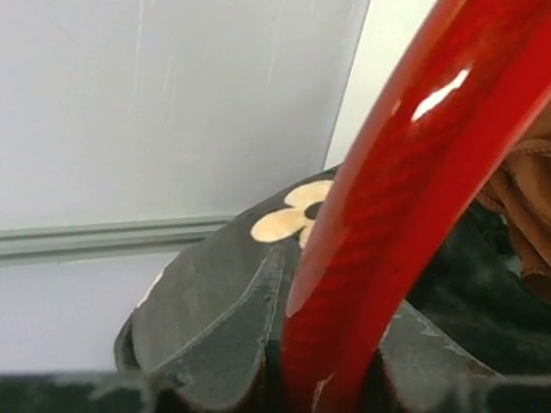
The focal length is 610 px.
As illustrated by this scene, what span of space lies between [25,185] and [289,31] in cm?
33.6

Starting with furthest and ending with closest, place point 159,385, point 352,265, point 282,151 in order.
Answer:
point 282,151
point 352,265
point 159,385

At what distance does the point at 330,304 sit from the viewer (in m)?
0.080

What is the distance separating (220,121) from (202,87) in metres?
0.050

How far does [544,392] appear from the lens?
0.033m

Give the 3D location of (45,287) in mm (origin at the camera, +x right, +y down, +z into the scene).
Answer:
(-253, 89, 703)

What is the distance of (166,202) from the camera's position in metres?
0.768

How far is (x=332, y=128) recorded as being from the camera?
78.0 cm

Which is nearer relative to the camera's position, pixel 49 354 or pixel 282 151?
pixel 49 354

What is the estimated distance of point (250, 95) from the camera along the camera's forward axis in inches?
28.12

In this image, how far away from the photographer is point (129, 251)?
0.762m

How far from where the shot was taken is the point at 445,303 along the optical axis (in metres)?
0.412

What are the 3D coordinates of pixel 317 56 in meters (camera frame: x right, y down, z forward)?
(0.051, -0.178, 0.709)

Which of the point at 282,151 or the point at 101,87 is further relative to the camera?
the point at 282,151

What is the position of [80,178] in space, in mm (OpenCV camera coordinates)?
(-218, -32, 708)

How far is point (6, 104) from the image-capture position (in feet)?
2.056

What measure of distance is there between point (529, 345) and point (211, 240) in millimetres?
272

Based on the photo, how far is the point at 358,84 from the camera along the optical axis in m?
0.687

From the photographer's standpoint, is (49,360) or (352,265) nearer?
(352,265)

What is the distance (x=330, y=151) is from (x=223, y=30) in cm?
21.0

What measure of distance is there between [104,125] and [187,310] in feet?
0.919

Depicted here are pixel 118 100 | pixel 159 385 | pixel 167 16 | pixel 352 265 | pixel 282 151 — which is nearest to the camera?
pixel 159 385

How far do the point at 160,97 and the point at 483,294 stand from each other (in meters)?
0.418
